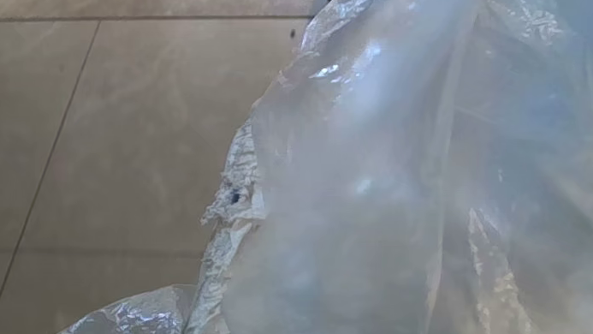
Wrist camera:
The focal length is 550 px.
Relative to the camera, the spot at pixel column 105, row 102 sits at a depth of 42.3 in.
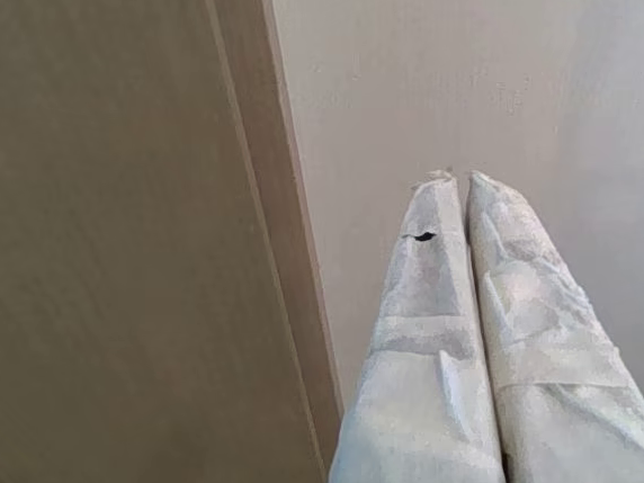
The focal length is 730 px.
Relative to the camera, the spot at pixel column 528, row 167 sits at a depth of 20.0 in.
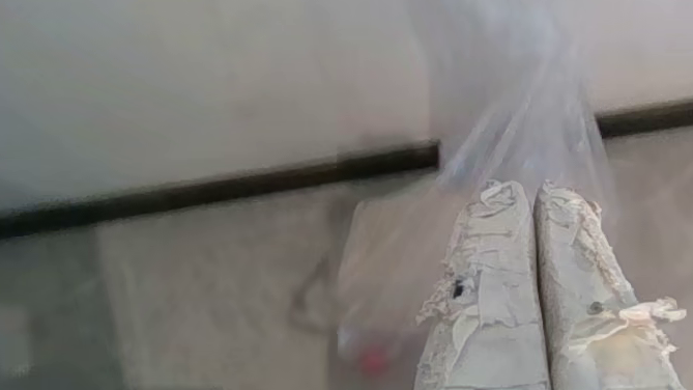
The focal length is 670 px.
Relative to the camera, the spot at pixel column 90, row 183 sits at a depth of 29.5 in.
